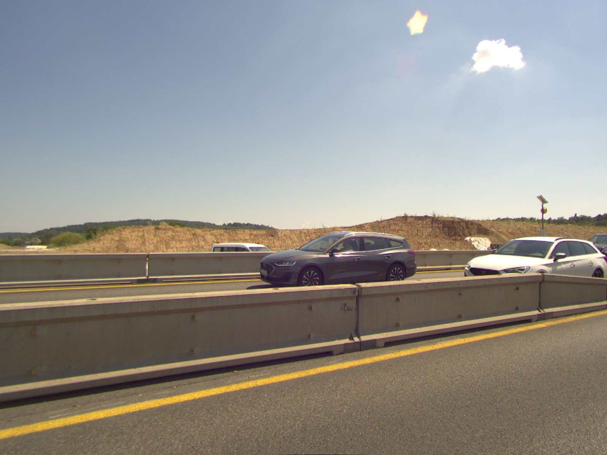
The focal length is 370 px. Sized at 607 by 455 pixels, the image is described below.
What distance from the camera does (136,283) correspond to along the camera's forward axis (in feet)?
32.6

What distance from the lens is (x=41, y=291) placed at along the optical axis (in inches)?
339

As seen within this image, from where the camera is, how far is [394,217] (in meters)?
66.9

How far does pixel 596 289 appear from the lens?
7605 mm

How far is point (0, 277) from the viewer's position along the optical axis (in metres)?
9.38

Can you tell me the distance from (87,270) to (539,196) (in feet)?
72.6

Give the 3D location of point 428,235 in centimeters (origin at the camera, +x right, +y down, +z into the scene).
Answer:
(2098, 125, 6149)

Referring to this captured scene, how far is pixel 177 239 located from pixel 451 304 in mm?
51479

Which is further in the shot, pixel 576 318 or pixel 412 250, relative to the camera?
pixel 412 250

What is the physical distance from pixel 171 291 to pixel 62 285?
297 cm

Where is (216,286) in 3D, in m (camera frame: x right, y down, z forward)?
(-2.18, 1.43, 9.50)

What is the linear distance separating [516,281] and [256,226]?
5603cm

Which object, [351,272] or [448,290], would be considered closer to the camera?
[448,290]

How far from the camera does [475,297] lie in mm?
5845

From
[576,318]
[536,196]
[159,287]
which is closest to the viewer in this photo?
[576,318]

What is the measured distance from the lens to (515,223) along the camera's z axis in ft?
225

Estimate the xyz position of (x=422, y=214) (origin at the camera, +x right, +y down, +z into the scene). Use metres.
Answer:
(21.39, -2.32, 66.40)

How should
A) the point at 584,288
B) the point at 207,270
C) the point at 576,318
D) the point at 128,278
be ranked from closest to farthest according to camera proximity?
the point at 576,318, the point at 584,288, the point at 128,278, the point at 207,270

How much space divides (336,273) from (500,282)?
426 centimetres

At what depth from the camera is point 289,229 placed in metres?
62.0

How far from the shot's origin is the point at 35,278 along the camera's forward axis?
31.5 feet

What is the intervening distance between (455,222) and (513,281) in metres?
61.2

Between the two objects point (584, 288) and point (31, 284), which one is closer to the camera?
point (584, 288)
